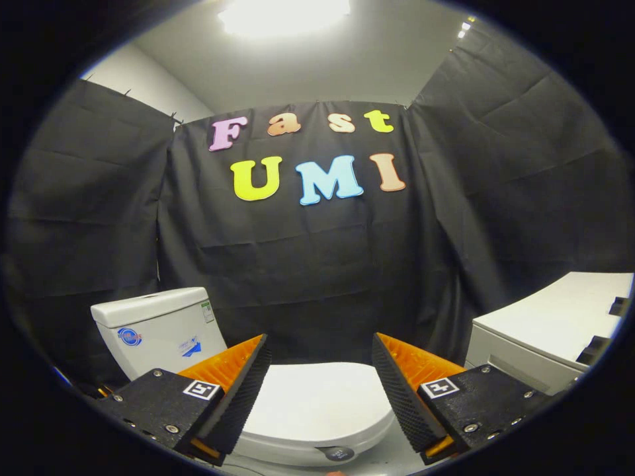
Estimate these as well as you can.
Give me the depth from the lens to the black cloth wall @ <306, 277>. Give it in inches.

roughly 44.1 inches

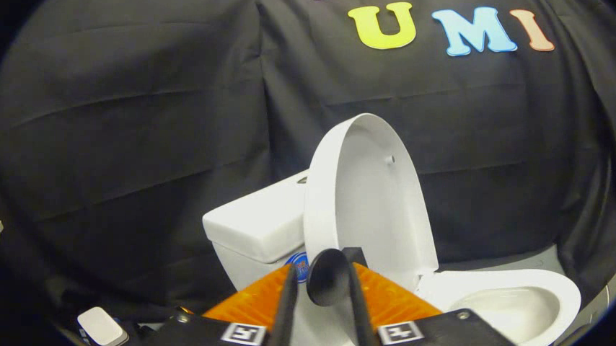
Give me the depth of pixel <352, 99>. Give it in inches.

roughly 39.6 inches

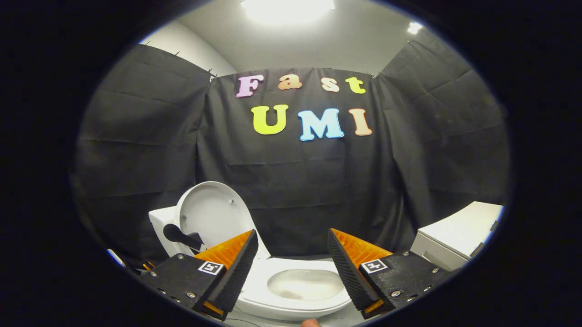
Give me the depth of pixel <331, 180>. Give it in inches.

roughly 44.5 inches

